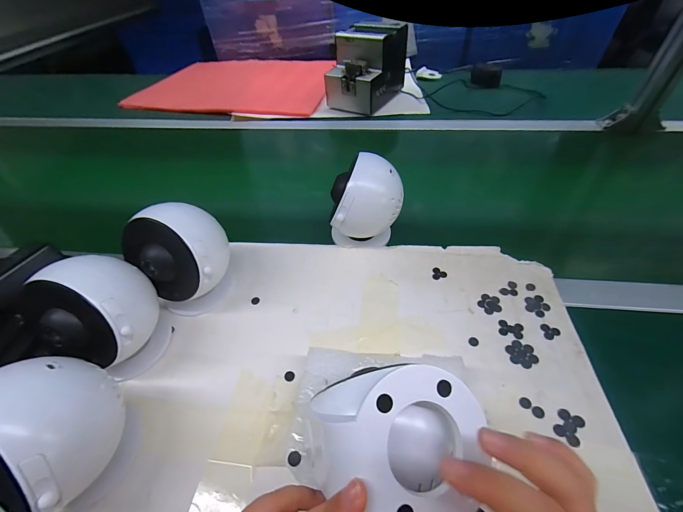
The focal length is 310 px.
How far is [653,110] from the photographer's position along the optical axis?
60.5 cm

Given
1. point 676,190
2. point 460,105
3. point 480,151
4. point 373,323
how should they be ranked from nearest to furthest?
1. point 373,323
2. point 460,105
3. point 480,151
4. point 676,190

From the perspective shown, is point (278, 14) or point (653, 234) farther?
point (653, 234)

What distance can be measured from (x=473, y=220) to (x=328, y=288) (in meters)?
0.941

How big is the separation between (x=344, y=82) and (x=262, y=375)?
0.663 metres

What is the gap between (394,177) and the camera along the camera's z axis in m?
0.375

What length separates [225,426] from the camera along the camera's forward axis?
0.941ft

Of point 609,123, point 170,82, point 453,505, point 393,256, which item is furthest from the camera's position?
point 170,82

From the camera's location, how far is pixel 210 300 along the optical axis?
386mm

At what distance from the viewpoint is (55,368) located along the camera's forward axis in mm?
225

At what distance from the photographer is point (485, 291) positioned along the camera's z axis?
1.233ft

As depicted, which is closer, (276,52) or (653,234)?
(276,52)

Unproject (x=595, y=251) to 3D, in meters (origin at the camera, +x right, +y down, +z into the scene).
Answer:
(1.344, -0.022, 1.628)

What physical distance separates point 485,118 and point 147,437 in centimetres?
81.5

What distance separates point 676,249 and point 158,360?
76.47 inches

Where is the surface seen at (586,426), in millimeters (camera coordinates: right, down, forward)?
(219, 153, 276)

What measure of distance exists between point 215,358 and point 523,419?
0.309 meters

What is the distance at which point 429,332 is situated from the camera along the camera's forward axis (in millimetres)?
347

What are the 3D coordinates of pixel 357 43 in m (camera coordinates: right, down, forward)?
(0.035, -0.479, 0.693)

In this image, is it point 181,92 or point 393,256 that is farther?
point 181,92

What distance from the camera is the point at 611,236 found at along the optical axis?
1562 mm

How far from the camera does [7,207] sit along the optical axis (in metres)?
1.082

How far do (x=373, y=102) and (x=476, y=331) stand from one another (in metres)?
0.580
